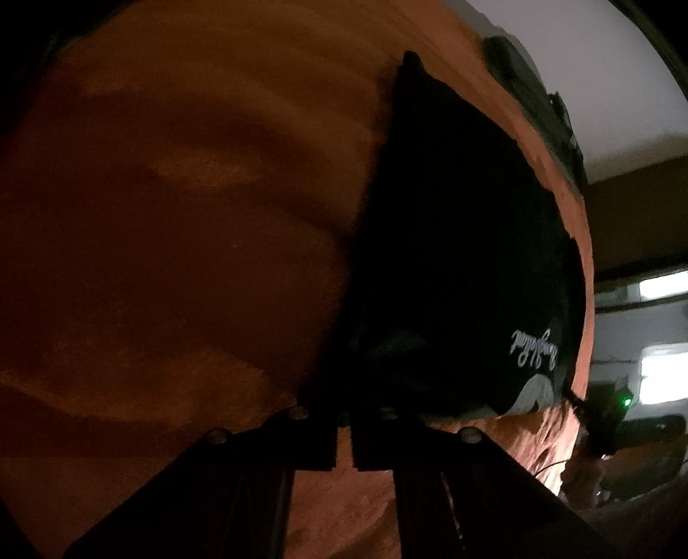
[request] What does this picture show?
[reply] A dim view past a dark gripper shows a black cloth item with pale lettering lying on an orange-brown fabric surface, with bright windows in the background.
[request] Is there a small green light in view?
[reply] Yes, on the right side.
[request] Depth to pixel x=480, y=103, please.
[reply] 26.8 centimeters
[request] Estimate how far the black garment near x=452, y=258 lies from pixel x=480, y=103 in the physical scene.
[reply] 30.0 centimeters
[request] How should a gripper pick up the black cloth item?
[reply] Pinch a fold or edge of the fabric gently and lift it slowly.
